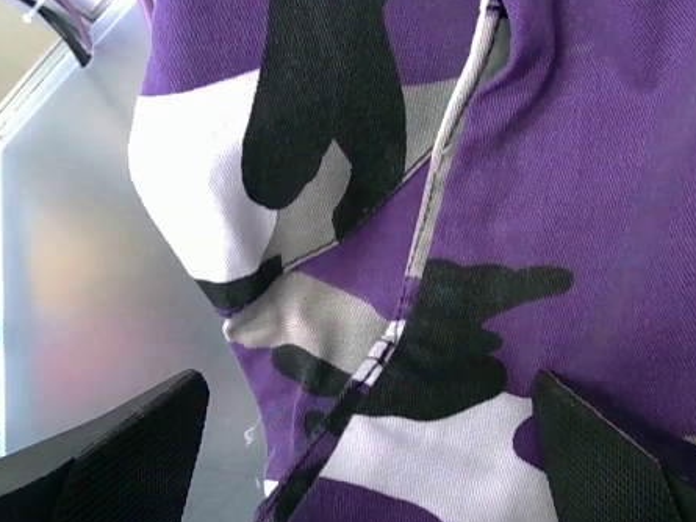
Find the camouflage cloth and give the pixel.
(573, 166)
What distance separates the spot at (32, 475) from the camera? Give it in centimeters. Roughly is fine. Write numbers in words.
eight centimetres
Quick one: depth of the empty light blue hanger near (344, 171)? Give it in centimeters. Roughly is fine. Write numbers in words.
no empty light blue hanger visible
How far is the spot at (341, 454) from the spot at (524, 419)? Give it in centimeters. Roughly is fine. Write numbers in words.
four centimetres
